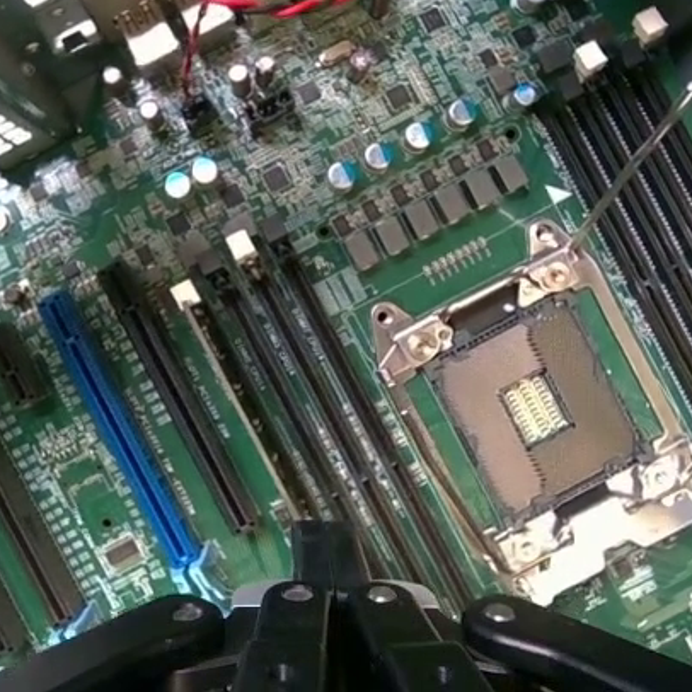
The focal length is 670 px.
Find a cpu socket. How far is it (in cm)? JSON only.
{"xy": [544, 415], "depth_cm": 21.0}
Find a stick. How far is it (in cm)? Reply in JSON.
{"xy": [239, 409], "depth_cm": 20.6}
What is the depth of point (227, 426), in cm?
21.0
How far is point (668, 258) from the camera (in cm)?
20.6
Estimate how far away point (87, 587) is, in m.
0.209
